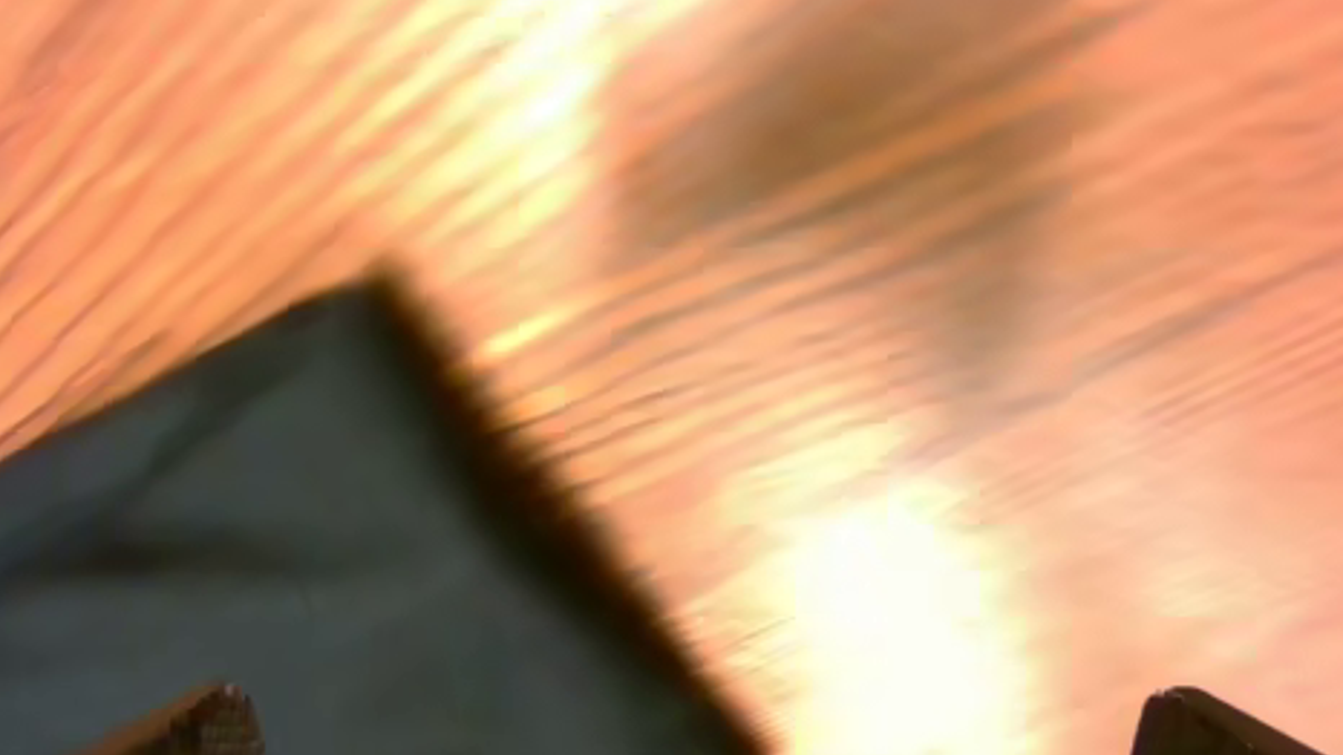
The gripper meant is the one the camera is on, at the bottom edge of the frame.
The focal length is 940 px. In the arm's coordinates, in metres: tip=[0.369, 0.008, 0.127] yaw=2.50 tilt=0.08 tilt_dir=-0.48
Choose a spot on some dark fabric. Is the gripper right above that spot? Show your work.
Dark fabric: pixel (272, 531)
Going straight down, the gripper lands at: (747, 296)
Gap right in the picture: about -0.129 m
Gap up in the picture: about -0.071 m
Picture right, in the arm's axes = (cos(yaw), sin(yaw)) = (cos(2.50), sin(2.50)) = (-0.801, 0.598)
Picture up, in the arm's axes = (-sin(yaw), cos(yaw)) = (-0.598, -0.801)
Move = gap right * picture right + gap up * picture up = -0.129 * (-0.801, 0.598) + (-0.071) * (-0.598, -0.801) = (0.146, -0.020) m
Goal = tip + move = (0.369, 0.008) + (0.146, -0.020) = (0.515, -0.012) m
Distance to move = sqrt(0.146^2 + (-0.020)^2) = 0.147 m
Lined up (within 0.02 m)? 0.147 >= 0.02, so no
